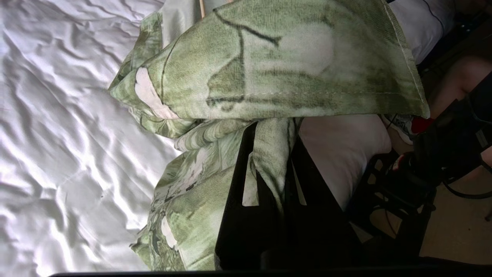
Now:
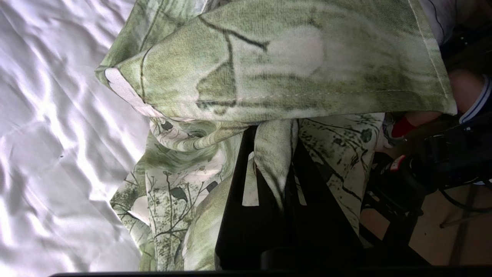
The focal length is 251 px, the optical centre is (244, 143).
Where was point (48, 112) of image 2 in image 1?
[88, 162]
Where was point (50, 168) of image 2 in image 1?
[94, 207]
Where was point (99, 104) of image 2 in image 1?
[126, 149]
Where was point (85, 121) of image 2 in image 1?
[116, 165]
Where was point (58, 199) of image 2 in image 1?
[103, 231]
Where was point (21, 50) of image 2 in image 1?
[65, 118]
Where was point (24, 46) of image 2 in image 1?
[67, 114]
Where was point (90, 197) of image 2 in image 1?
[127, 227]
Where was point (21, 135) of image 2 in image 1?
[71, 183]
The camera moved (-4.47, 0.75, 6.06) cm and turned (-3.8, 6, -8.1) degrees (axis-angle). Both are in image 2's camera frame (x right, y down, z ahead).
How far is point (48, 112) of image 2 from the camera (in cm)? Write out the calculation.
Match in image 1: (88, 162)
Lens distortion: small
Corrected for the turn = (88, 162) rotated by (3.8, -6, 8.1) degrees = (49, 120)
Shift in y = 120 - 112 = 8 px, too small to triangulate
Depth: about 34.7 cm
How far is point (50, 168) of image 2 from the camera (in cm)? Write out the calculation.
Match in image 1: (94, 207)
Lens distortion: small
Corrected for the turn = (94, 207) rotated by (3.8, -6, 8.1) degrees = (51, 169)
Shift in x = 51 - 50 = 1 px, too small to triangulate
Depth: about 32.4 cm
